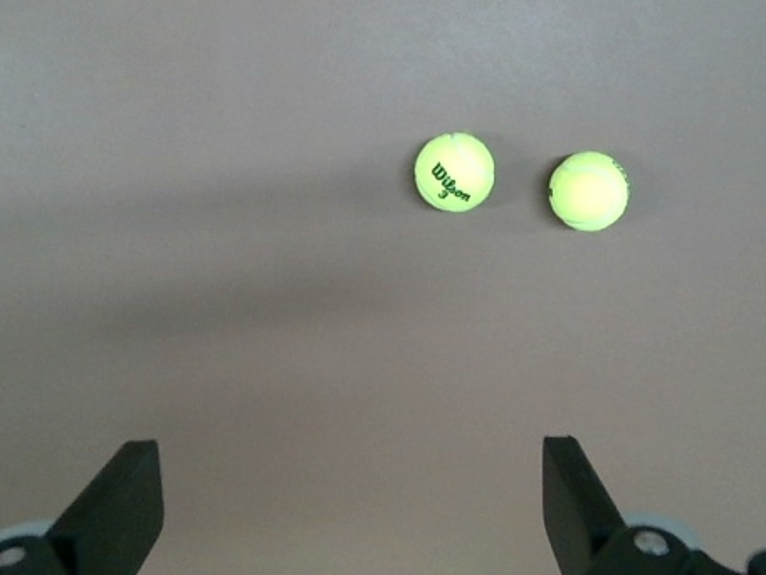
- pointing at the plain ball near (588,190): required horizontal and vertical move
- Right: 17.4 centimetres and up: 3.4 centimetres.
- I'd like the distance from the camera to the plain ball near (588,190).
- 53.5 centimetres.
- Sideways move to line up with the logo ball near (452,170), please.
- Right: 6.1 centimetres.
- What's the end-effector-frame vertical offset between the gripper's line and the logo ball near (452,170)?
- Up: 5.1 centimetres.
- In gripper-forward terms, how far away is the logo ball near (452,170) from the tips?
- 37.2 centimetres.
